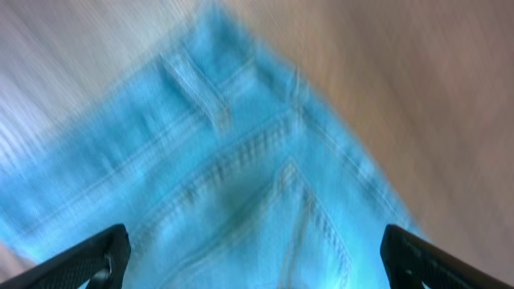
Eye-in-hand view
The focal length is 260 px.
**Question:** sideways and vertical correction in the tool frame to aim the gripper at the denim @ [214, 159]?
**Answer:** left 32 mm; down 26 mm

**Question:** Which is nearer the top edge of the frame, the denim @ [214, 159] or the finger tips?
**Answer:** the denim @ [214, 159]

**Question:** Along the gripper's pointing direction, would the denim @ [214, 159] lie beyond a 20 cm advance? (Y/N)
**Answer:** N

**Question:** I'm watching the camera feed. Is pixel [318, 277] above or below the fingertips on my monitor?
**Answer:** below

